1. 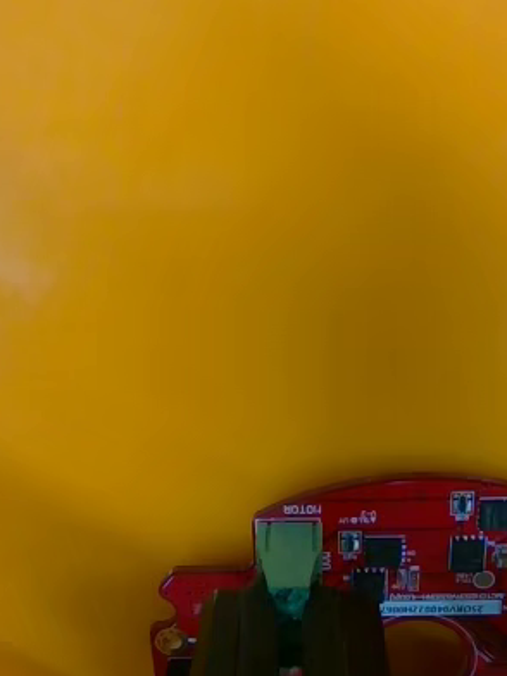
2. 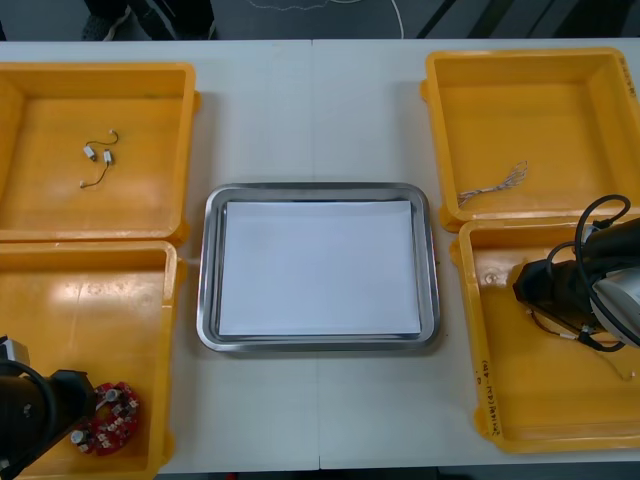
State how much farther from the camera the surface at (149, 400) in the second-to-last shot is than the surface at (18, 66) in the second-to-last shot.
by 0.022 m

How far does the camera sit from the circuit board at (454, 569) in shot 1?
I'd say 0.111 m.

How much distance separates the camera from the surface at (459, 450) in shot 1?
I'd estimate 0.105 m.

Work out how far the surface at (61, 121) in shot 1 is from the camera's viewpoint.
Roughly 0.083 m.

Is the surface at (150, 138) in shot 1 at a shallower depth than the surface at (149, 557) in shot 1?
yes

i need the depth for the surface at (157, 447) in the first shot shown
Roughly 0.106 m.

